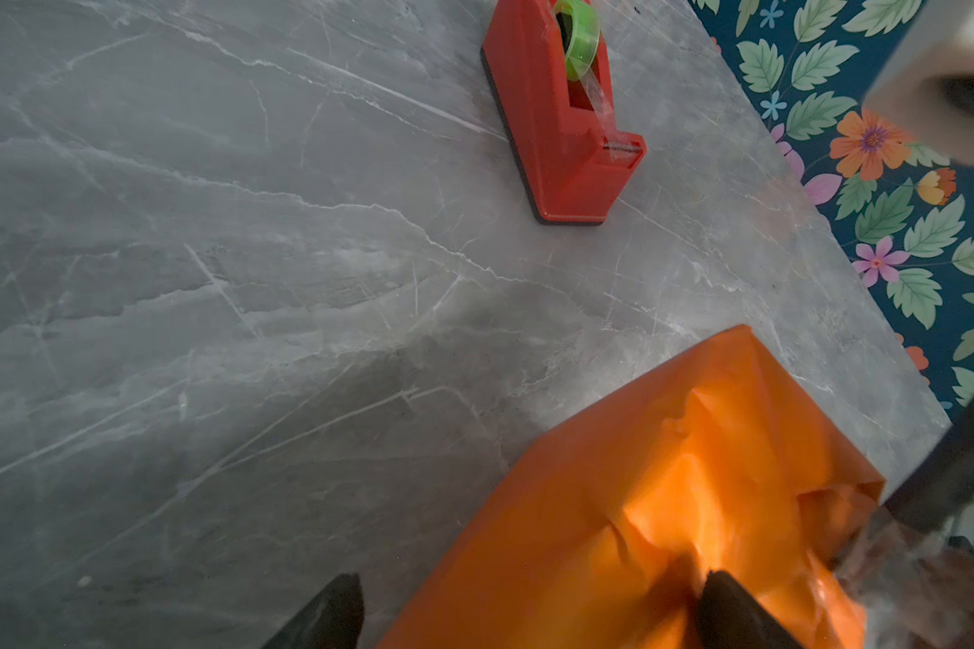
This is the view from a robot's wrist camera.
Calculate the end-effector-frame translation, excluding approach, that aligns the gripper with the red tape dispenser located at column 543, row 51. Roughly is fine.
Right by 0 cm, then up by 13 cm.

find the forward offset of the red tape dispenser located at column 543, row 51 from the fingertips along the gripper's pointing direction
Roughly is fine.
Around 23 cm.

